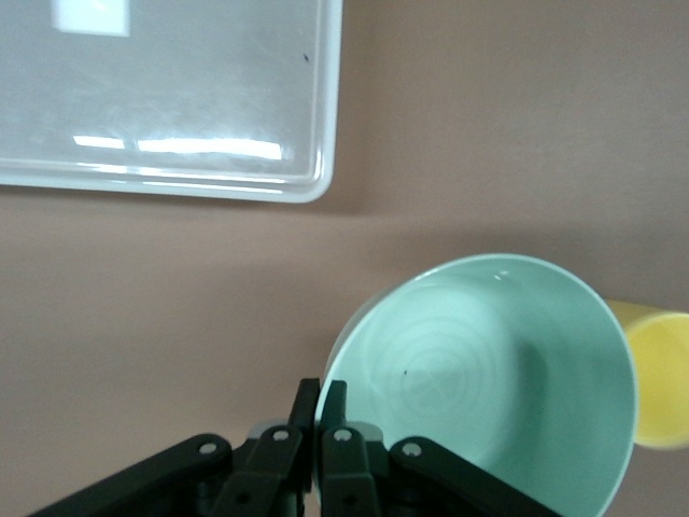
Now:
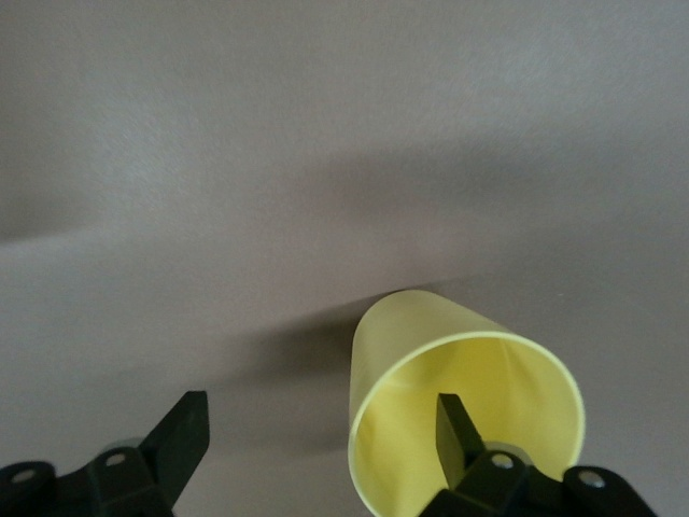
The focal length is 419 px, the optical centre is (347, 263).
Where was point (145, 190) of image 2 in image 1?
[443, 201]
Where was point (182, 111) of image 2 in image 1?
[479, 158]
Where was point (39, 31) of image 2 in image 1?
[411, 98]
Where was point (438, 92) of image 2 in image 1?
[638, 174]
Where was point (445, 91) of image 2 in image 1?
[642, 174]
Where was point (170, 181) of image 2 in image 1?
[460, 199]
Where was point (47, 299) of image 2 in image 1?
[361, 259]
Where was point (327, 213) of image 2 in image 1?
[551, 238]
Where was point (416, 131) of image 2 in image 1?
[618, 197]
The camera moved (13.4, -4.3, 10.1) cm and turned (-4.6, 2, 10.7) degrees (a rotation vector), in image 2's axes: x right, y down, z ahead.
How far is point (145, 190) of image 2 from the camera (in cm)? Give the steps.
Match in image 1: (443, 201)
Lens distortion: small
Without the rotation = (443, 201) rotated by (4.6, -2, -10.7) degrees = (413, 151)
Disparity in x = 413 - 145 = 268 px
Pixels from centre = 413 - 347 = 66 px
Depth = (focal length × move right - pixels from centre × move ahead) / disparity = (419 × 13.4 - 66 × 10.1) / 268 = (5614.6 - 666.6) / 268 = 4948 / 268 = 18.5 cm
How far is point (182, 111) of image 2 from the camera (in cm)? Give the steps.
Match in image 1: (479, 158)
Lens distortion: small
Without the rotation = (479, 158) rotated by (4.6, -2, -10.7) degrees = (441, 101)
Disparity in x = 441 - 182 = 259 px
Pixels from centre = 441 - 347 = 94 px
Depth = (focal length × move right - pixels from centre × move ahead) / disparity = (419 × 13.4 - 94 × 10.1) / 259 = (5614.6 - 949.4) / 259 = 4665.2 / 259 = 18.0 cm
